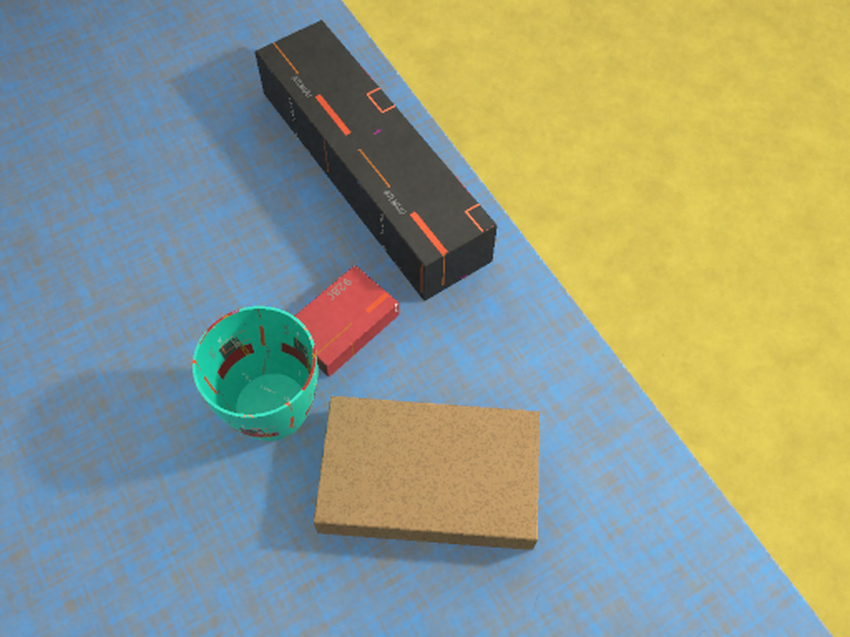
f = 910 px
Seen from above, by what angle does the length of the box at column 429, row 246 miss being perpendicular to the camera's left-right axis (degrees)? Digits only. 35
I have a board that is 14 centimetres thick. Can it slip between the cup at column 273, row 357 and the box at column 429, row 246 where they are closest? no
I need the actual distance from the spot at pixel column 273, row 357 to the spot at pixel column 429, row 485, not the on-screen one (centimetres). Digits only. 14
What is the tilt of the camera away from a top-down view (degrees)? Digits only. 28
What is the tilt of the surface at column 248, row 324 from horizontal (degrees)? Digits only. 86
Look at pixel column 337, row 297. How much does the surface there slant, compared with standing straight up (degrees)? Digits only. 90
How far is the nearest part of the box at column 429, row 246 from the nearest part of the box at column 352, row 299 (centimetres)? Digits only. 2
